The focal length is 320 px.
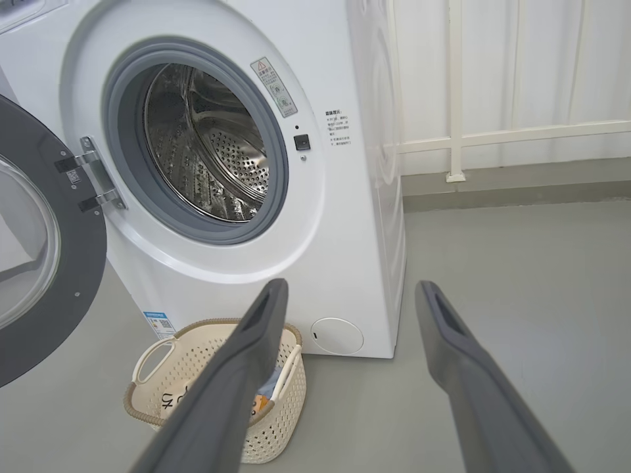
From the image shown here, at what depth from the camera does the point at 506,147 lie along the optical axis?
119.5 cm

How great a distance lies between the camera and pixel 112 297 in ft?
3.74

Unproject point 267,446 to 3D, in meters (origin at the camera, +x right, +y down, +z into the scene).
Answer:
(-0.072, 0.319, 0.496)

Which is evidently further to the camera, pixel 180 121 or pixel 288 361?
pixel 180 121

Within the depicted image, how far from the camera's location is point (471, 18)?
976 millimetres

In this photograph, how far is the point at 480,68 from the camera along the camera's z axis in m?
1.04

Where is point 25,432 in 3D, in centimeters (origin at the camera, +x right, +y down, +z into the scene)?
(-61.9, 42.0, 70.5)

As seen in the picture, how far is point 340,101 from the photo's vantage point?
409 millimetres

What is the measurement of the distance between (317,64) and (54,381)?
0.97m

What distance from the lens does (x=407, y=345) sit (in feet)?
2.20

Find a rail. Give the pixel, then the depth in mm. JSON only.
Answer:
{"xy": [545, 128], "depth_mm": 1022}

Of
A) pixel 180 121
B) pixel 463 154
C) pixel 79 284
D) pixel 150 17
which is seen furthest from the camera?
pixel 463 154

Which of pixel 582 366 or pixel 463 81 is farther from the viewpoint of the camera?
pixel 463 81

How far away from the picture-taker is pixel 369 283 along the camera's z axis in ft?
1.77

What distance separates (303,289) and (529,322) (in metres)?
0.48

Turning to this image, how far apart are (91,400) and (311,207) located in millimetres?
684

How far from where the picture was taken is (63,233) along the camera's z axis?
1.799 ft

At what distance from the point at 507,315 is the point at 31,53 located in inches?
38.27
